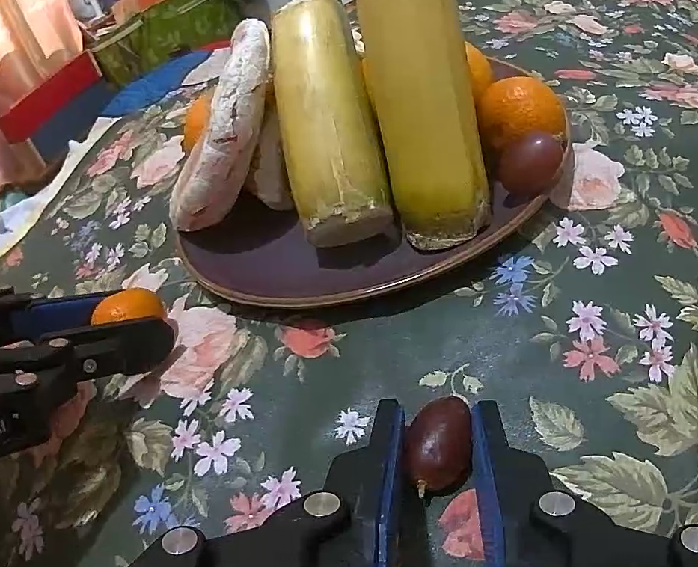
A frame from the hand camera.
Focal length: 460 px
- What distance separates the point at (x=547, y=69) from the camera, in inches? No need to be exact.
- ~10 inches
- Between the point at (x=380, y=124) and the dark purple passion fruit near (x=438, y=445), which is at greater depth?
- the point at (x=380, y=124)
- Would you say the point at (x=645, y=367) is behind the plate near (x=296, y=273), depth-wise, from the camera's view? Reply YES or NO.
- NO
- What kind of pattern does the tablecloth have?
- Flowers and leaves
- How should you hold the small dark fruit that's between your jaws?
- Grip it gently and evenly so its skin doesn't get crushed or slip out.
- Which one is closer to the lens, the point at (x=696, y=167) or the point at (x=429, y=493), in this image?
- the point at (x=429, y=493)
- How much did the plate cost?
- Can't tell from the photo
